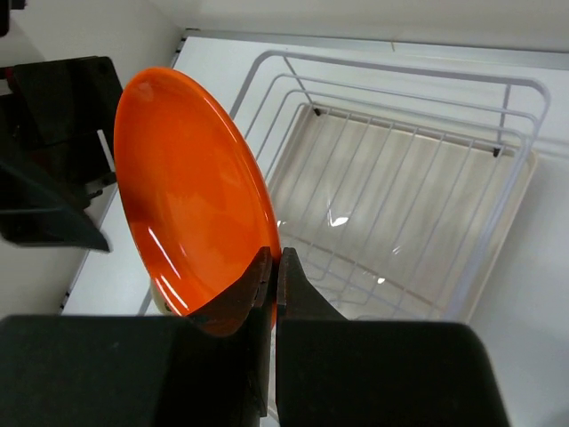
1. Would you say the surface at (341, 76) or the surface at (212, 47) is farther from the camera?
the surface at (212, 47)
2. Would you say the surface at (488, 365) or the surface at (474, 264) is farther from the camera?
the surface at (474, 264)
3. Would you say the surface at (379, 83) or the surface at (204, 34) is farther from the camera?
the surface at (204, 34)
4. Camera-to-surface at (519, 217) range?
14 in
